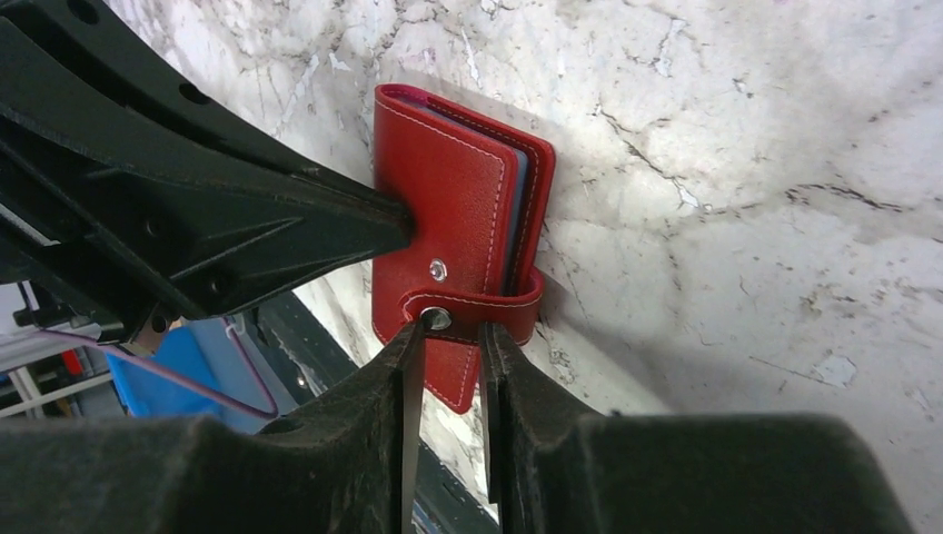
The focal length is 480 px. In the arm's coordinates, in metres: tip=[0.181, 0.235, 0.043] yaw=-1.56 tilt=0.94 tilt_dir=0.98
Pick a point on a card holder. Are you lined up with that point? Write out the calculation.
Card holder: pixel (446, 161)
Where the gripper would land if it went straight down: (454, 329)
Offset right in the picture ~ -0.017 m
Offset up in the picture ~ 0.047 m
Picture right, in the arm's axes = (cos(yaw), sin(yaw)) = (cos(-1.56), sin(-1.56)) = (0.011, -1.000)
Picture up, in the arm's axes = (-sin(yaw), cos(yaw)) = (1.000, 0.011)
Move = offset right * picture right + offset up * picture up = -0.017 * (0.011, -1.000) + 0.047 * (1.000, 0.011) = (0.047, 0.018) m
Target = tip + move = (0.181, 0.235) + (0.047, 0.018) = (0.228, 0.253) m
Distance to move = sqrt(0.047**2 + 0.018**2) = 0.050 m
Lined up (within 0.02 m)? 0.050 >= 0.02, so no
